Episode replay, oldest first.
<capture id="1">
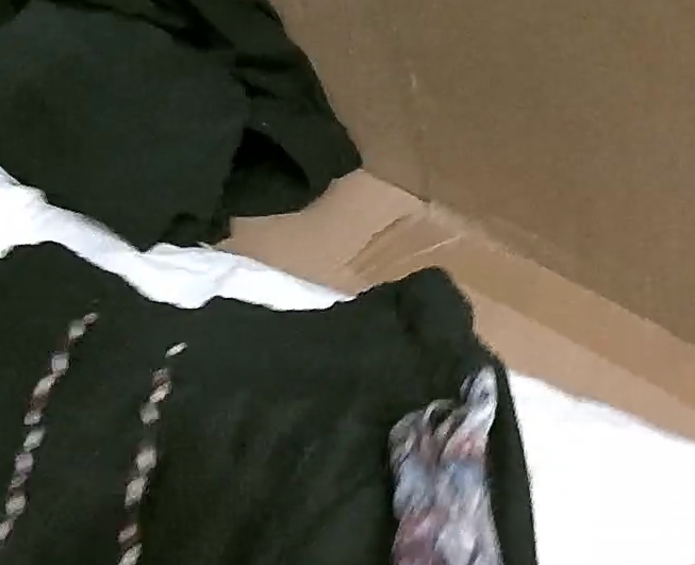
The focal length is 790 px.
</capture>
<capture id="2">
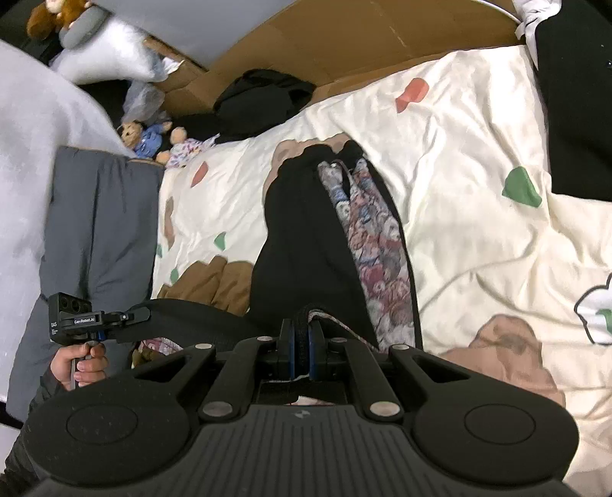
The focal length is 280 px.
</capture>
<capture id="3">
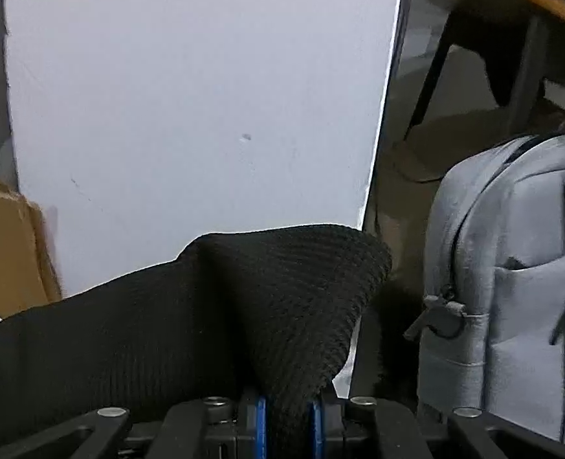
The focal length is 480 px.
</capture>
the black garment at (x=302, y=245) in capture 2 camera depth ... 37.5 centimetres.
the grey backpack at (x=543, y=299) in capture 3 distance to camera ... 26.3 centimetres.
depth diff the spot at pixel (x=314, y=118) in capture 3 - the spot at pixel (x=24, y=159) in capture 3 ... -6.0 centimetres.
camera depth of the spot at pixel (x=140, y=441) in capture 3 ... 7.9 centimetres.
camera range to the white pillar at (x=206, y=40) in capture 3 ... 21.4 centimetres.
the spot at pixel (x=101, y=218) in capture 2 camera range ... 71.9 centimetres.
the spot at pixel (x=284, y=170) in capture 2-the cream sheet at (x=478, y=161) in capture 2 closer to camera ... The cream sheet at (x=478, y=161) in capture 2.
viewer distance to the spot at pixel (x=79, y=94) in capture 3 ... 24.6 centimetres.
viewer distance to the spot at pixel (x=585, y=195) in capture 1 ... 34.0 centimetres.
